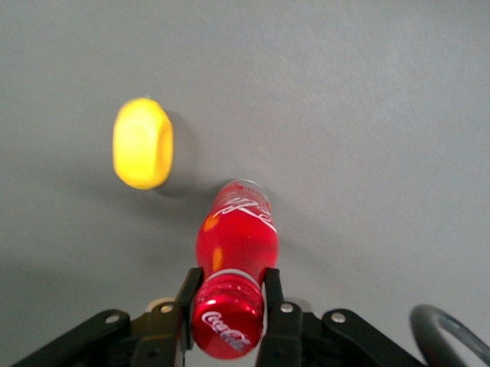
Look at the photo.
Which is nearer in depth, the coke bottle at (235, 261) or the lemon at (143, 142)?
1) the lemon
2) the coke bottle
2
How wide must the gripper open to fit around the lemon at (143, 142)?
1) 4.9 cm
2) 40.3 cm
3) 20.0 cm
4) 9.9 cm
1
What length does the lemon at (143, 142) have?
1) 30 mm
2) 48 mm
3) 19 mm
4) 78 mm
4
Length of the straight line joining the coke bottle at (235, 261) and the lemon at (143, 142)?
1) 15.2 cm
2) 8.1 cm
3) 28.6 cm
1
